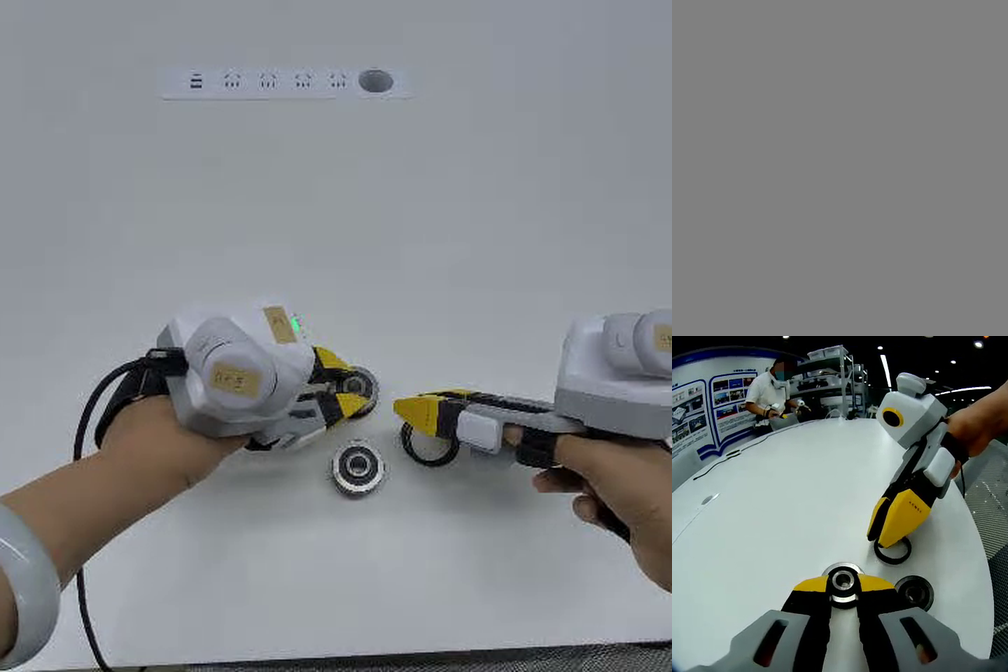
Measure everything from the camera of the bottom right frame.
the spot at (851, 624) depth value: 9.9 cm
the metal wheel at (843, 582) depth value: 12.1 cm
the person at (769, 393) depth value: 97.7 cm
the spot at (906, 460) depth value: 16.0 cm
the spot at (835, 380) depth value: 172.5 cm
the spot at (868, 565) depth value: 14.9 cm
